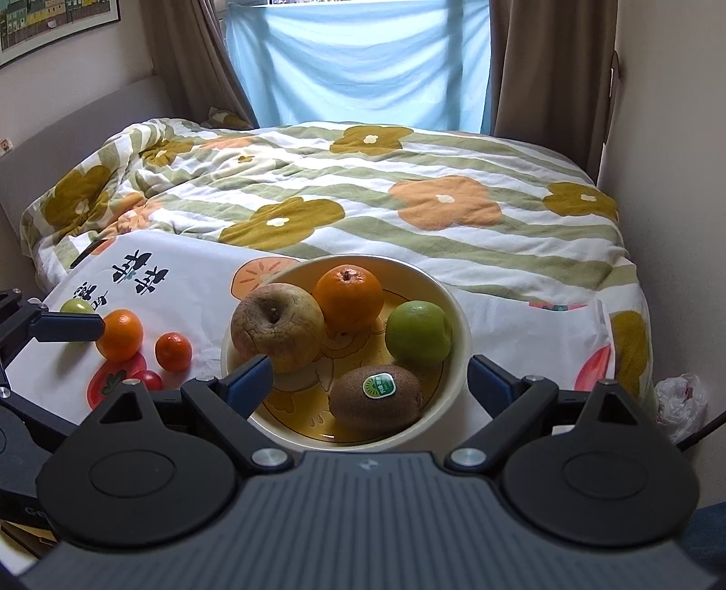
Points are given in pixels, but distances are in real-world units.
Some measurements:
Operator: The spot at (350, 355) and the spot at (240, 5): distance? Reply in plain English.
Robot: approx 71.0 inches
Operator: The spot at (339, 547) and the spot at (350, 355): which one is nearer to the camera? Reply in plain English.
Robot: The spot at (339, 547) is nearer.
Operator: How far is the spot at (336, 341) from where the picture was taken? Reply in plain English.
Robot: Its depth is about 11.5 inches.
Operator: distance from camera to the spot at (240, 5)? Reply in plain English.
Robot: The depth is 46.2 inches.
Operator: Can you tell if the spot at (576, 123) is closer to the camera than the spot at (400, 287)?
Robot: No
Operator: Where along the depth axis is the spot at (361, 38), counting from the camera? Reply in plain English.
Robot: Approximately 48.5 inches.
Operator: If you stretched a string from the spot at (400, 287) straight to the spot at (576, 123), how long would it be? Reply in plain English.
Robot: I'd say 49.5 inches.
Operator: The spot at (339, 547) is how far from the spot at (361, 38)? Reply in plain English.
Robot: About 64.6 inches apart.
